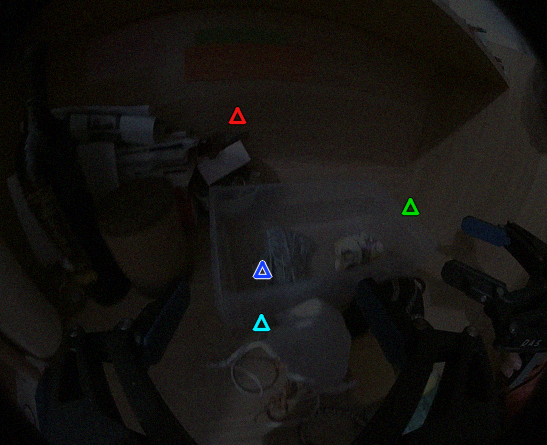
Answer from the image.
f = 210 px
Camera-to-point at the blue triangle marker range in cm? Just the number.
21

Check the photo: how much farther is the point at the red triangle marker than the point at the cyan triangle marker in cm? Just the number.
12

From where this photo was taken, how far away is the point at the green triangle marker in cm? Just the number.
40

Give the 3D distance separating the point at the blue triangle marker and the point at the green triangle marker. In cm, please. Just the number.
38

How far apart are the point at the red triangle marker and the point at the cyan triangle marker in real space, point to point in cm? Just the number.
30

